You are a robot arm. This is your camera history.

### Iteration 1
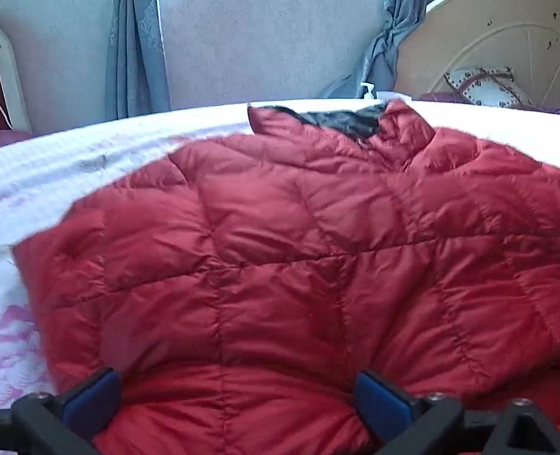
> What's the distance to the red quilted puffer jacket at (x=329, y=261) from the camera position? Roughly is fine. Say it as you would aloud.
eighteen centimetres
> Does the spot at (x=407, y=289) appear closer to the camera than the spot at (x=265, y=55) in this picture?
yes
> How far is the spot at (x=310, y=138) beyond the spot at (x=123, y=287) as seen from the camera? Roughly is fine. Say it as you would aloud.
seventeen centimetres

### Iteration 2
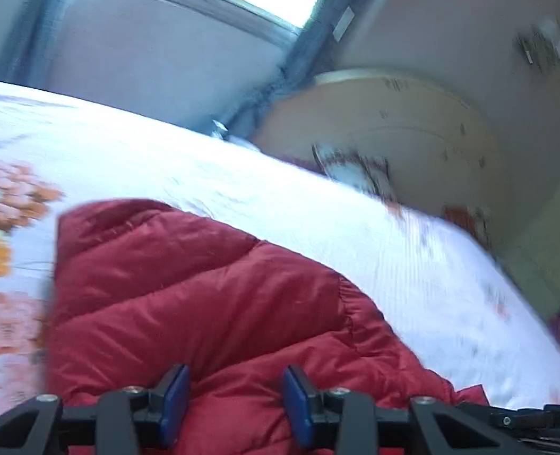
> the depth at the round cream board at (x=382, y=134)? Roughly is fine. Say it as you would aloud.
one hundred fifty-eight centimetres
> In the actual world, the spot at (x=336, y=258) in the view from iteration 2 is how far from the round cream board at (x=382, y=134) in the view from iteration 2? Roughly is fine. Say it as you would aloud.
one hundred twenty-six centimetres
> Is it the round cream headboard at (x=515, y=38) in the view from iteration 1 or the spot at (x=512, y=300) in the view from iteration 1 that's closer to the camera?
the spot at (x=512, y=300) in the view from iteration 1
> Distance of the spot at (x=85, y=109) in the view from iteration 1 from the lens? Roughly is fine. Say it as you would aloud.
one hundred ten centimetres
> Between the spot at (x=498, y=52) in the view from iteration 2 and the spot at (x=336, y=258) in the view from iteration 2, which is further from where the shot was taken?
the spot at (x=498, y=52) in the view from iteration 2
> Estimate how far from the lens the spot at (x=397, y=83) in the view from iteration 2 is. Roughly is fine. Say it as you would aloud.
one hundred forty-seven centimetres
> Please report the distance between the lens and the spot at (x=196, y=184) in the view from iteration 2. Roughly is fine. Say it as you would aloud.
forty-four centimetres
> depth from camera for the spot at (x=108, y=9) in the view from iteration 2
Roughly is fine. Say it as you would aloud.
one hundred six centimetres
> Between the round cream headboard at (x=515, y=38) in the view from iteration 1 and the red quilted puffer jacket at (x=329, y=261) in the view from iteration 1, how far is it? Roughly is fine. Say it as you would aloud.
one hundred sixty-nine centimetres
